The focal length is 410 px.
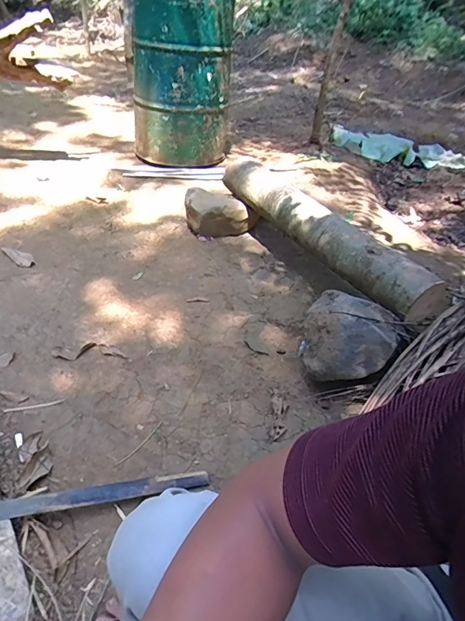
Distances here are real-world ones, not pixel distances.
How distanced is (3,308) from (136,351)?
483 millimetres

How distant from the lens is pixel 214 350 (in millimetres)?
1238

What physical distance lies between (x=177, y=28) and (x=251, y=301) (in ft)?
5.618

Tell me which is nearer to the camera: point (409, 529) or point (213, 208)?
point (409, 529)

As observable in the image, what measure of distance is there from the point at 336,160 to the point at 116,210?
151.3 centimetres

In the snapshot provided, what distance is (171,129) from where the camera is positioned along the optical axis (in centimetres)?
243.4

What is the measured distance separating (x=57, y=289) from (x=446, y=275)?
4.838 ft

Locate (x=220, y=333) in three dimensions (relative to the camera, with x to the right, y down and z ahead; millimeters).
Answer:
(-37, 71, 1297)

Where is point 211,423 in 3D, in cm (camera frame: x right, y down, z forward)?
(-5.2, 28.1, 102.9)

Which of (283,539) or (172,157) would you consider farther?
(172,157)

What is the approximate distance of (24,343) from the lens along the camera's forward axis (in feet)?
3.978

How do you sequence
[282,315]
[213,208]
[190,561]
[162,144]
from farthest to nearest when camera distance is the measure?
[162,144], [213,208], [282,315], [190,561]

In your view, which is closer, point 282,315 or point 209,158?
point 282,315

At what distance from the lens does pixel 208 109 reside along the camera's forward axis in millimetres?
2428

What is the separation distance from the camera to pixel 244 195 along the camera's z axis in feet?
5.661

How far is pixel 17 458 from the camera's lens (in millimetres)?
896

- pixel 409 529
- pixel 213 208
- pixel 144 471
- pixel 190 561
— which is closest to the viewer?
pixel 409 529

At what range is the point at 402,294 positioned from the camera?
1160 millimetres

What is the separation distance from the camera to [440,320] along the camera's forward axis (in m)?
1.250

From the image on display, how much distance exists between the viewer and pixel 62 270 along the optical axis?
4.962 feet

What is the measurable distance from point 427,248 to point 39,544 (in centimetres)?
180.1

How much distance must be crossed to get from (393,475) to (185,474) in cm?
73.5

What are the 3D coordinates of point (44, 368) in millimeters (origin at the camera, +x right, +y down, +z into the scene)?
(-521, 162, 1143)
